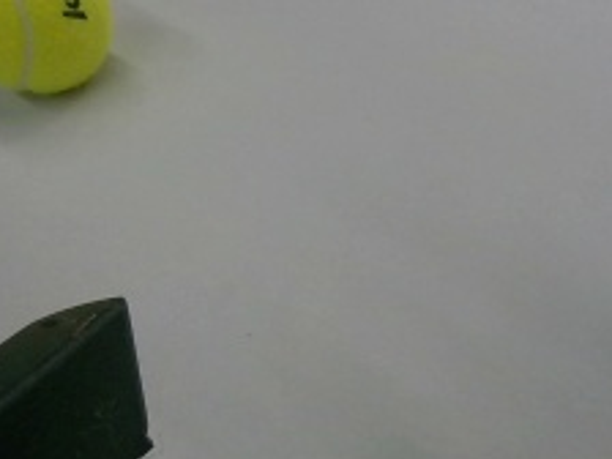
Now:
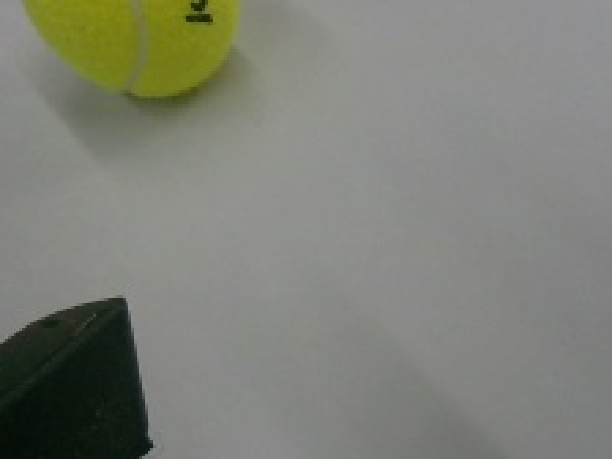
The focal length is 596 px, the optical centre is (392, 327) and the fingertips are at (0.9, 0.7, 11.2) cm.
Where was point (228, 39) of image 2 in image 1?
[104, 36]
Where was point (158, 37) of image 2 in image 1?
[41, 29]
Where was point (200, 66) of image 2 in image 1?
[83, 58]
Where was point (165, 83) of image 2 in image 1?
[54, 73]
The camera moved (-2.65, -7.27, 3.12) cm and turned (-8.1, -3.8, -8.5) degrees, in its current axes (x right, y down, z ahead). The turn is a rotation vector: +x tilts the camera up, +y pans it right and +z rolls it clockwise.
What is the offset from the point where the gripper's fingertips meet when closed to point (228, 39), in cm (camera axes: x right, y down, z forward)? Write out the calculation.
Same point in image 1: (104, 36)
Lens distortion: small
Without the rotation = (104, 36) rotated by (8.1, 3.8, 8.5) degrees = (183, -107)
Disparity in y = -107 − 39 = -146 px
Pixels from centre = -107 − 327 = -434 px
Depth = (focal length × move down − pixels from centre × move ahead) ÷ disparity = (596 × (-7.27) − (-434) × 3.12) ÷ (-146) = (-4332.92 − (-1354.08)) ÷ (-146) = -2978.84 ÷ (-146) = 20.4 cm
Right of the camera = (x − centre x) × depth ÷ focal length = (228 − 392) × 20.4 ÷ 596 = -5.6 cm
Down from the camera = (y − centre y) × depth ÷ focal length = (39 − 327) × 20.4 ÷ 596 = -9.9 cm
Offset = (right, down, depth) − fingertips = (-5.6, -9.9, 20.4) − (0.9, 0.7, 11.2) = (-6.5, -10.6, 9.2) cm
Between the fingers? no
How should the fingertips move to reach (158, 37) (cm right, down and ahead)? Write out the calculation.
Same point in image 1: (41, 29)
Lens distortion: small
Without the rotation = (41, 29) rotated by (8.1, 3.8, 8.5) degrees = (119, -122)
Disparity in y = -122 − 37 = -159 px
Pixels from centre = -122 − 327 = -449 px
Depth = (focal length × move down − pixels from centre × move ahead) ÷ disparity = (596 × (-7.27) − (-449) × 3.12) ÷ (-159) = (-4332.92 − (-1400.88)) ÷ (-159) = -2932.04 ÷ (-159) = 18.4 cm
Right of the camera = (x − centre x) × depth ÷ focal length = (158 − 392) × 18.4 ÷ 596 = -7.2 cm
Down from the camera = (y − centre y) × depth ÷ focal length = (37 − 327) × 18.4 ÷ 596 = -9.0 cm
Offset = (right, down, depth) − fingertips = (-7.2, -9.0, 18.4) − (0.9, 0.7, 11.2) = (-8.1, -9.7, 7.2) cm
Between the fingers? no
